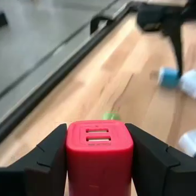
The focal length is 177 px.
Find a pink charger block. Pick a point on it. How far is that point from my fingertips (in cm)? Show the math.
Where the fingertips would meet: at (98, 130), depth: about 11.0 cm
Pink charger block: at (99, 155), depth: about 7.5 cm
Ahead = object depth - fingertip depth = 7.5 - 11.0 = -3.5 cm
Right of the fingertips: about -0.3 cm
Down from the fingertips: about 0.5 cm
Straight-line distance = sqrt(ahead^2 + right^2 + down^2) = sqrt((-3.5)^2 + (-0.3)^2 + 0.5^2) = 3.5 cm
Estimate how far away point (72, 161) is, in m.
0.08
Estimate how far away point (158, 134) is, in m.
0.27
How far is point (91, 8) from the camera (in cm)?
293.9
